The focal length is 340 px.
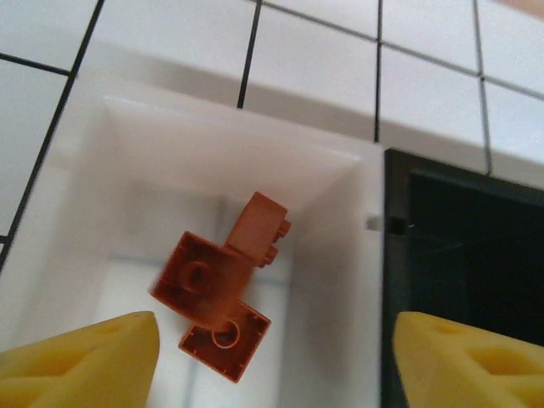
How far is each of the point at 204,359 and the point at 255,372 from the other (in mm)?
36

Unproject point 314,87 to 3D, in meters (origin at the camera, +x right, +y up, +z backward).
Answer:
(0.032, 0.085, -0.239)

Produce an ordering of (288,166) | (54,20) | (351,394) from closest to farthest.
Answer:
(351,394) → (288,166) → (54,20)

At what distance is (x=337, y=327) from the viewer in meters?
0.130

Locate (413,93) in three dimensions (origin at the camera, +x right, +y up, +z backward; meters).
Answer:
(0.112, 0.088, -0.262)

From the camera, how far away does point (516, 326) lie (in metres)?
0.184

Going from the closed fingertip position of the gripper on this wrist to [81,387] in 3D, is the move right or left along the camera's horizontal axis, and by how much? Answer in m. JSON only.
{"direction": "left", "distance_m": 0.035}

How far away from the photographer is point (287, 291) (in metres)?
0.191

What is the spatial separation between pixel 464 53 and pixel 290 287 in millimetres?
260

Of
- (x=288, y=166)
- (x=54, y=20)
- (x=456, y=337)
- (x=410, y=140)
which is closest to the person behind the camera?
(x=456, y=337)

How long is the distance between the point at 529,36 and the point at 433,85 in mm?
144

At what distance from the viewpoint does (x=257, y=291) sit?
0.187 metres

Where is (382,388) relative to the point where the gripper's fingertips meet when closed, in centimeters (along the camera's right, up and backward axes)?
(3.6, -2.8, -1.9)

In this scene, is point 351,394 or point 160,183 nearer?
point 351,394

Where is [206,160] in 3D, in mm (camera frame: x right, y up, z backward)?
(-28, 20, -148)

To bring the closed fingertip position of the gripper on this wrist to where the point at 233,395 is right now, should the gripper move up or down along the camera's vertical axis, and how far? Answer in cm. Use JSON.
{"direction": "down", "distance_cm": 6.2}

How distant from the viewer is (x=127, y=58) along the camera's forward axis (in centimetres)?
20.8

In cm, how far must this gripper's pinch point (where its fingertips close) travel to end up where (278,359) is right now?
9.9

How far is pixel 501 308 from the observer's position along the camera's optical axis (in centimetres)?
19.4

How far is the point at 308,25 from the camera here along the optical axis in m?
0.253

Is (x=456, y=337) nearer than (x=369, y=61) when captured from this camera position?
Yes

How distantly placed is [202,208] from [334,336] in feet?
0.324

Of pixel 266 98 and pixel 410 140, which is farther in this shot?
pixel 410 140

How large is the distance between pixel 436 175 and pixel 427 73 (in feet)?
0.558

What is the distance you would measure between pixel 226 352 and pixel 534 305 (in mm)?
163

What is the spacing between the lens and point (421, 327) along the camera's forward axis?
0.079 metres

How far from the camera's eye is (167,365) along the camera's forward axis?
0.166m
